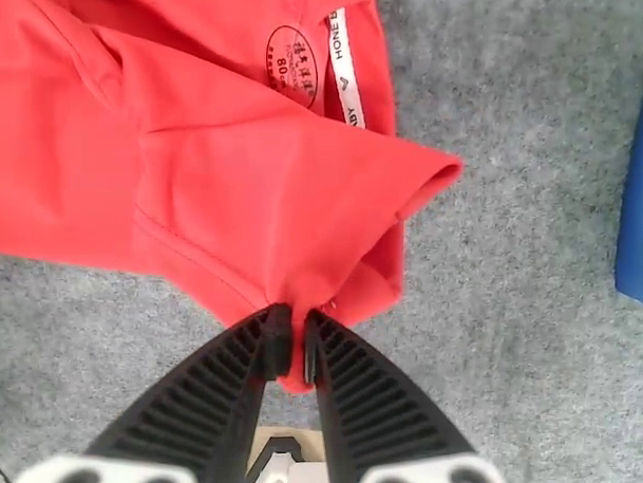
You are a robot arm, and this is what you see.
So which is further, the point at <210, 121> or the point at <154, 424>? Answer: point at <210, 121>
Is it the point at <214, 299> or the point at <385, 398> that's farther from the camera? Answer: point at <214, 299>
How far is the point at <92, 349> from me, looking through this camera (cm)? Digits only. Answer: 24.7
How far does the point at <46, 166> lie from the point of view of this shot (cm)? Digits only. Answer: 19.9
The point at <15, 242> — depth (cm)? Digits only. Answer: 21.0
